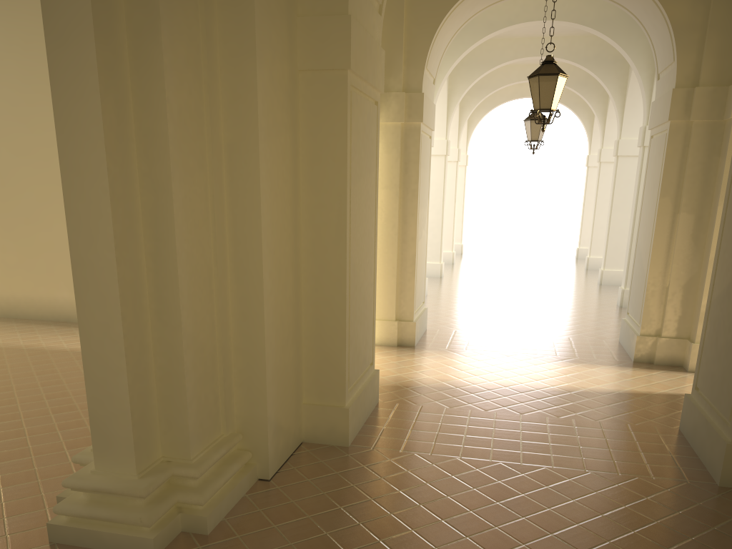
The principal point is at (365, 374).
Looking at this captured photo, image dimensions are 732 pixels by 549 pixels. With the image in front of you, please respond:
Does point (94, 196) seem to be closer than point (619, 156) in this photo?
Yes

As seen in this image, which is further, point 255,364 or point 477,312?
point 477,312

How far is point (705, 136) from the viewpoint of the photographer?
8.84 meters

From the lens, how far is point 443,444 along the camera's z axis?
6.57m

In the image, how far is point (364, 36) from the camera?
585 centimetres

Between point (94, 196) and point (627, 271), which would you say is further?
point (627, 271)

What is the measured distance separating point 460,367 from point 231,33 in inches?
233

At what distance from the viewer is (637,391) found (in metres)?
8.46

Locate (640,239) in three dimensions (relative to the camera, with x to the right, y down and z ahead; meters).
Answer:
(4.57, -2.25, 10.43)

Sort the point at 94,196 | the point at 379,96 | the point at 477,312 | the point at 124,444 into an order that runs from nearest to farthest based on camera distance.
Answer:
the point at 94,196, the point at 124,444, the point at 379,96, the point at 477,312

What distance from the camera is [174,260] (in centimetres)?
448

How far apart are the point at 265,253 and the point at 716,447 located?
4505 millimetres

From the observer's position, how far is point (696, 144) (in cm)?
889

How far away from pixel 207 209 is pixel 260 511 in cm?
245

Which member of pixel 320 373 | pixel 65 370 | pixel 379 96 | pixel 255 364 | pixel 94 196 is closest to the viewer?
pixel 94 196

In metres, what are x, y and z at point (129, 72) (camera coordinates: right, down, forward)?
(-1.58, -2.01, 4.18)

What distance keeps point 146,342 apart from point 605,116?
20.2 m

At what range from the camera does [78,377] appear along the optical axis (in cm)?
866

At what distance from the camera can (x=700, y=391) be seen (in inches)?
265

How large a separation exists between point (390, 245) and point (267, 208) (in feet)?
17.4

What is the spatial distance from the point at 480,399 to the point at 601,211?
626 inches

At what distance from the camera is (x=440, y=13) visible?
926 centimetres

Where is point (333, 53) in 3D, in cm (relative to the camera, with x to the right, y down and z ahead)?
(-28, -281, 548)
